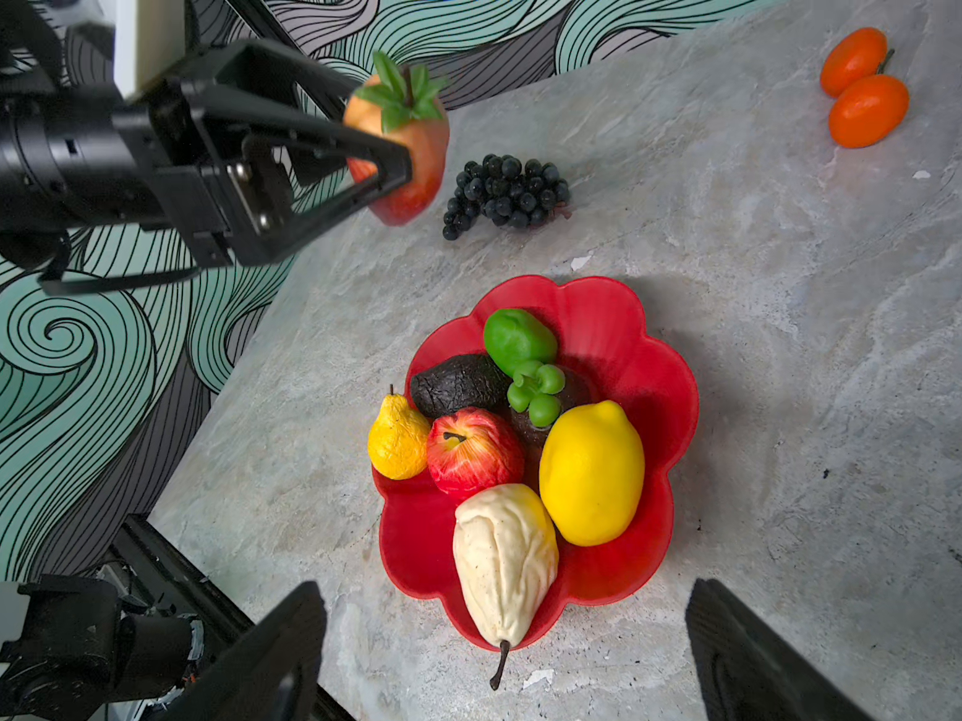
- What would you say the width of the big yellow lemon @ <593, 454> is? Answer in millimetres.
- 60 mm
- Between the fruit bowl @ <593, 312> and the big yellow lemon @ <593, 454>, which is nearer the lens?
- the big yellow lemon
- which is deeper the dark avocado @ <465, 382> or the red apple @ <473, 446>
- the dark avocado
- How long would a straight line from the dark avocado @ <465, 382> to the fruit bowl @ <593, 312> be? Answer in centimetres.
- 11.3 cm
